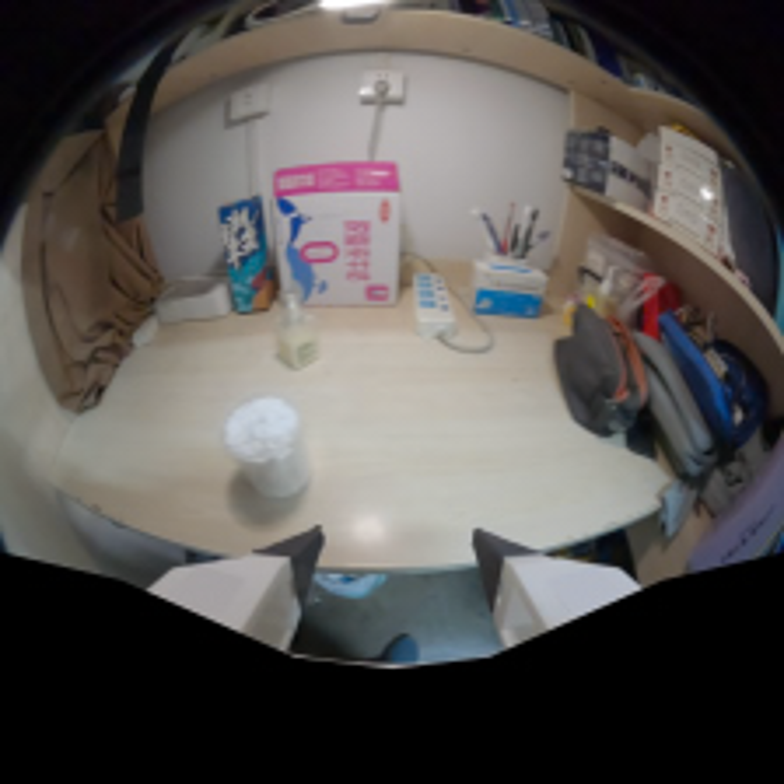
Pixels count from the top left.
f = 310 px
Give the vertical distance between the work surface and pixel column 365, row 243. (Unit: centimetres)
roughly 13.0 cm
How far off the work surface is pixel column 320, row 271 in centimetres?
roughly 7.9 cm
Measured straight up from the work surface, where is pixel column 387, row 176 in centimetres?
roughly 25.4 cm
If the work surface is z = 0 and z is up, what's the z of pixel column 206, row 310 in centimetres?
roughly 2.1 cm
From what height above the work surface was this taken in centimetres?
roughly 27.7 cm
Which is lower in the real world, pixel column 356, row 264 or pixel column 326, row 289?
pixel column 326, row 289
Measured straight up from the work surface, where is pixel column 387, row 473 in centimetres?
roughly 0.0 cm
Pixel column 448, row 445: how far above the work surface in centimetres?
roughly 0.0 cm
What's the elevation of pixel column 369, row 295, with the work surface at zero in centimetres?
roughly 2.6 cm
